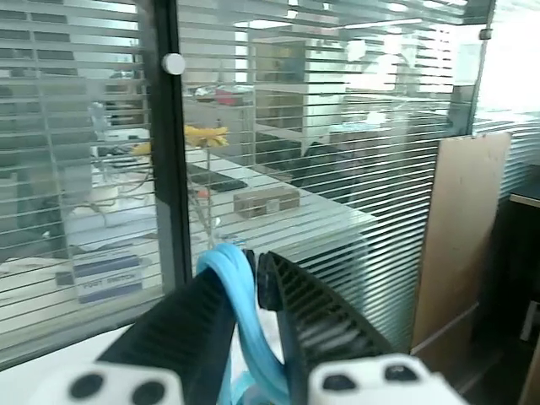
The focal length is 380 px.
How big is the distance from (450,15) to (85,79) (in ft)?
3.180

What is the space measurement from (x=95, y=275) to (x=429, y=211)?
0.980 meters

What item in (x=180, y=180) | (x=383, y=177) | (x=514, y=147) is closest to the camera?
(x=180, y=180)

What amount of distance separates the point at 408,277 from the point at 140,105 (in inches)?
38.65

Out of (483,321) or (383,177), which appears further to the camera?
(483,321)

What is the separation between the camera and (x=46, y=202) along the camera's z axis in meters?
0.610

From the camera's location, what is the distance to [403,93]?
1.032 metres

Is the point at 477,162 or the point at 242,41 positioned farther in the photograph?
the point at 477,162

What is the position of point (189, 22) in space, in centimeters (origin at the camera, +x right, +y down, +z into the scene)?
(-15.4, -31.1, 65.9)

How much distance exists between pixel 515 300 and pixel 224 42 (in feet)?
6.087

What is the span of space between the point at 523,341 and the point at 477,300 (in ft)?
1.583

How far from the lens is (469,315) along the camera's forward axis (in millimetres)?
1600

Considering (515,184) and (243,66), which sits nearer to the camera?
(243,66)

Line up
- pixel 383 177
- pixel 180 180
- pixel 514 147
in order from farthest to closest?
pixel 514 147 → pixel 383 177 → pixel 180 180

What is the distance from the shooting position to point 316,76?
85.3 cm

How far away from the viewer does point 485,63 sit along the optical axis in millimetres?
1212

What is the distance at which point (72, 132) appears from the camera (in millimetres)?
599

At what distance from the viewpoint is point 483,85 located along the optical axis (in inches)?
48.84

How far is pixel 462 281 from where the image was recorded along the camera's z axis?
147.6cm

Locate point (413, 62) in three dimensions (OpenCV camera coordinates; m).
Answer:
(0.361, -0.375, 1.022)

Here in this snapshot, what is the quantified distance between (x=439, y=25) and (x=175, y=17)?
77.8 centimetres

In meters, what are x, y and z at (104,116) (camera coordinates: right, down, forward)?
(-0.282, -0.139, 0.617)

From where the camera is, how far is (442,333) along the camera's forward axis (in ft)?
4.824
